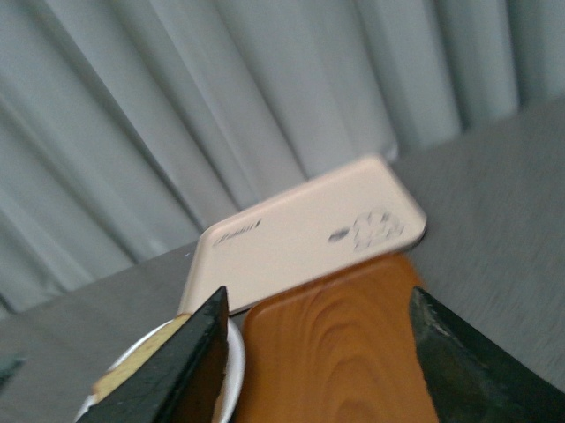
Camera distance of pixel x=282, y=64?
Its depth is about 55.1 cm.
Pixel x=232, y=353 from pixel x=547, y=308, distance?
About 30.9 cm apart.
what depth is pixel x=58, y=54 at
About 52.9 cm.
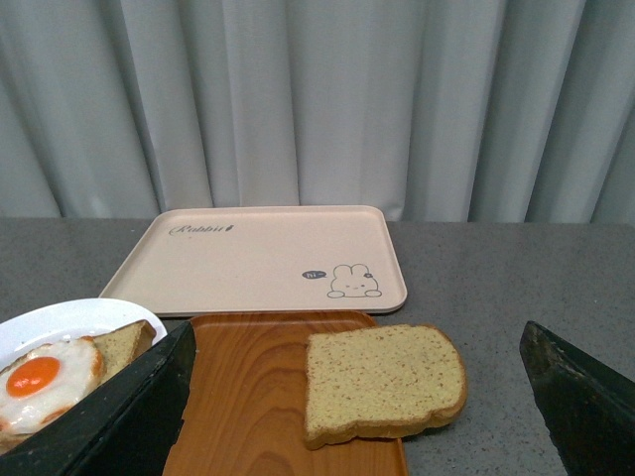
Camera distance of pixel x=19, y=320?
Its depth is about 42.1 cm.
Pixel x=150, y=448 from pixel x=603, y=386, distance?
About 8.8 cm apart.
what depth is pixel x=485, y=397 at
About 36.4 cm.
